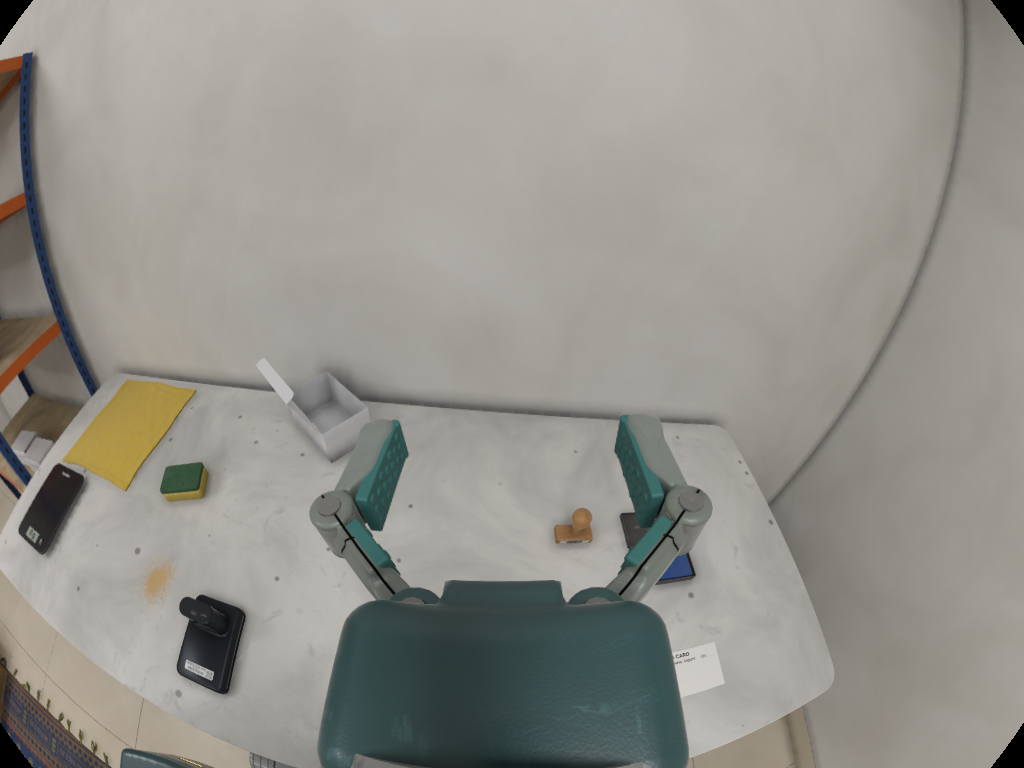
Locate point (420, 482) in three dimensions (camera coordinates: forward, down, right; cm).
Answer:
(62.1, 17.3, -16.1)

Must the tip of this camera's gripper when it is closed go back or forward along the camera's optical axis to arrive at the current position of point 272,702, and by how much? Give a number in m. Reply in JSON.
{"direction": "forward", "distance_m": 0.159}

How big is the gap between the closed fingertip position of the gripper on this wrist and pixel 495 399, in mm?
673

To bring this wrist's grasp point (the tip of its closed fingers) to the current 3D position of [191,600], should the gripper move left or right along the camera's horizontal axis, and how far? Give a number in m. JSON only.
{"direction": "left", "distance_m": 0.427}

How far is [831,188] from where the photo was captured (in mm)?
484

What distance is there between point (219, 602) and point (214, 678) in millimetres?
119

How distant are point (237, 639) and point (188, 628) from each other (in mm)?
84

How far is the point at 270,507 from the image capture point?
515 millimetres

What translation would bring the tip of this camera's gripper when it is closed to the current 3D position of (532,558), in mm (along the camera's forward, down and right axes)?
(415, 256, 33)

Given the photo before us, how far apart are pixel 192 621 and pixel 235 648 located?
0.08 m

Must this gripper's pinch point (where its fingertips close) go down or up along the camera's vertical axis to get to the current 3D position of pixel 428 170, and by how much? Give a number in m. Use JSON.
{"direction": "up", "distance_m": 0.349}

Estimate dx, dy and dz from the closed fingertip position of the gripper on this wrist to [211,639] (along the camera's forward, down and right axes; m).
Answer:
(0.181, 0.336, -0.413)

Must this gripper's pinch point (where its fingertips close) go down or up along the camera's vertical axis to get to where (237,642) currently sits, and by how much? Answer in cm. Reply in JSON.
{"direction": "down", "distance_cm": 34.2}

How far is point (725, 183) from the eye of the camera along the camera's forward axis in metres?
0.51

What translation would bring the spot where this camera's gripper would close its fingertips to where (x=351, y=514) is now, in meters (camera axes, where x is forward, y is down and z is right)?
(-0.035, 0.017, -0.040)

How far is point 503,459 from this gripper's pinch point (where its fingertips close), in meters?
0.59

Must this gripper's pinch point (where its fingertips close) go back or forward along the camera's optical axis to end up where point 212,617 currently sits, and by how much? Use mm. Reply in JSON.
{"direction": "forward", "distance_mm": 178}

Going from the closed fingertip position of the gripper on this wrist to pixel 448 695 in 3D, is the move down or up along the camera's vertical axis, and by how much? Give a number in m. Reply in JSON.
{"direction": "down", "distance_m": 0.028}

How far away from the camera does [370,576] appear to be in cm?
7.0

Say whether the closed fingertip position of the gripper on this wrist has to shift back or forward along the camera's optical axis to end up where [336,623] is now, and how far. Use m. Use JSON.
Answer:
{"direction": "forward", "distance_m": 0.278}
